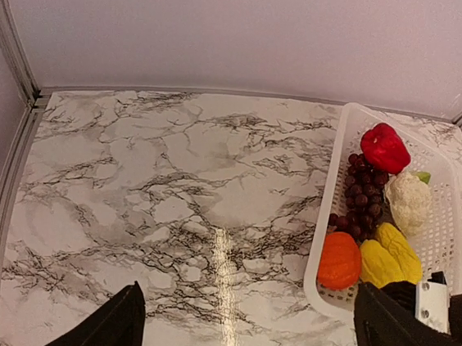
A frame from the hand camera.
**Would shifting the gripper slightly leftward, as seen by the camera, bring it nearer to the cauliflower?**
No

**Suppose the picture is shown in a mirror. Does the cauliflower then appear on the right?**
No

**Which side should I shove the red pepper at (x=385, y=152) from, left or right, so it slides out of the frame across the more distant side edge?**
Right

